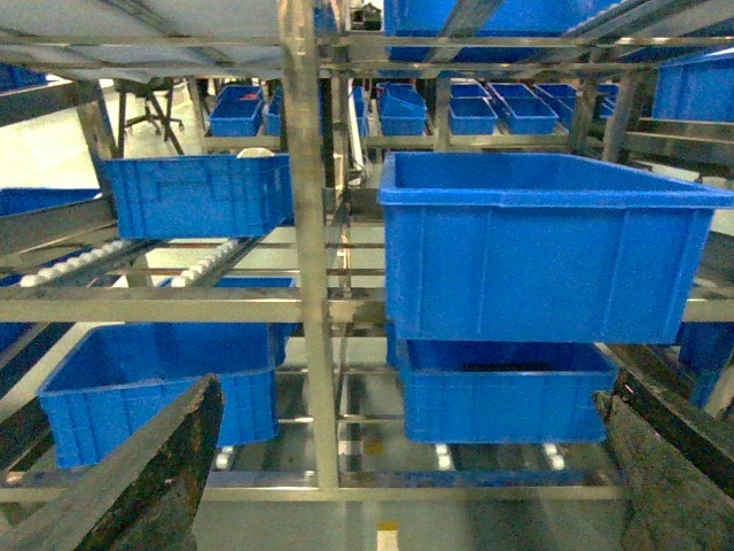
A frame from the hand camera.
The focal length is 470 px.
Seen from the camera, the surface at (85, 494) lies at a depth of 6.6 cm.
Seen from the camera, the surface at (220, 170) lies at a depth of 92.1 cm.
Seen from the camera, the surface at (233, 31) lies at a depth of 68.7 cm.
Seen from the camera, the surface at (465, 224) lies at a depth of 46.8 cm.
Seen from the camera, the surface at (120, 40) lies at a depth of 71.5 cm.
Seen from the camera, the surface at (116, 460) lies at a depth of 7.2 cm.
